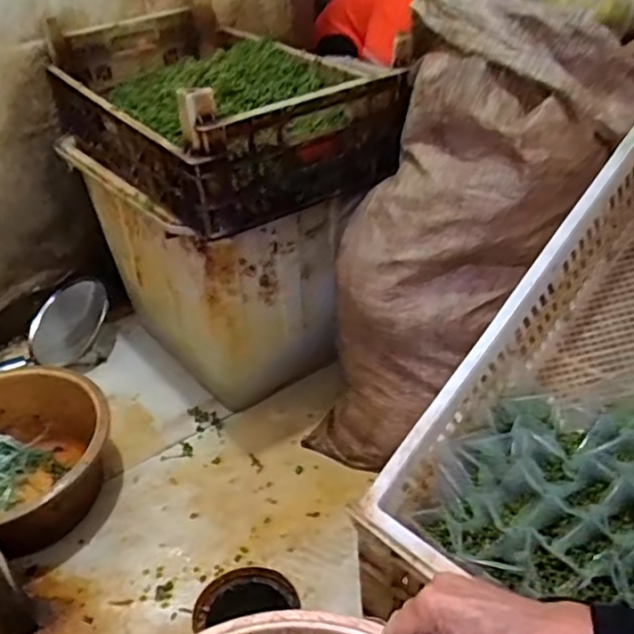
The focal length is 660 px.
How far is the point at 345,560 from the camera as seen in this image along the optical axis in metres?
0.999

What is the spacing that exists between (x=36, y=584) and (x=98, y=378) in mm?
524

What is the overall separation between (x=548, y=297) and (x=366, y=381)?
37.4 centimetres

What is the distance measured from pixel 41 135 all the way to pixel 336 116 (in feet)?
2.259

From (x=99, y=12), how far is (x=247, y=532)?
1.024 metres

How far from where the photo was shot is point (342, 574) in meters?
0.982

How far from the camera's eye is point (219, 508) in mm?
1095

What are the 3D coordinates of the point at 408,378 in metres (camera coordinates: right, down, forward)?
(0.145, 0.099, 1.053)

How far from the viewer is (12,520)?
0.929 meters

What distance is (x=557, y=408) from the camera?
813mm

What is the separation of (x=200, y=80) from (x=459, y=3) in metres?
0.410

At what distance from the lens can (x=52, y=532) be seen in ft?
3.319

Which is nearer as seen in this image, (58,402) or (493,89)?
(493,89)

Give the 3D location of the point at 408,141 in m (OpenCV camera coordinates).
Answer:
(0.134, -0.259, 1.004)

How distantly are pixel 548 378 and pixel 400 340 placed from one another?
0.796 ft

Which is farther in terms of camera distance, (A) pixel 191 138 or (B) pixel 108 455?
(B) pixel 108 455

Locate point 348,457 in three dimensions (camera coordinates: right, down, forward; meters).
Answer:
(0.056, 0.250, 1.161)

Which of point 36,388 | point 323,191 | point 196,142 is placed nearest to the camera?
point 196,142

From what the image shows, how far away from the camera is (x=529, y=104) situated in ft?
2.874

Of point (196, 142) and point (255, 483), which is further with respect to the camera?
point (255, 483)

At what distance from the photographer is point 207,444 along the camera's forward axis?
4.007ft

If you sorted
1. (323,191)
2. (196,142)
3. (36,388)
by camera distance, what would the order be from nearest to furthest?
1. (196,142)
2. (323,191)
3. (36,388)

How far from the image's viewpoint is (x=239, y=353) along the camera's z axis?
1.250m
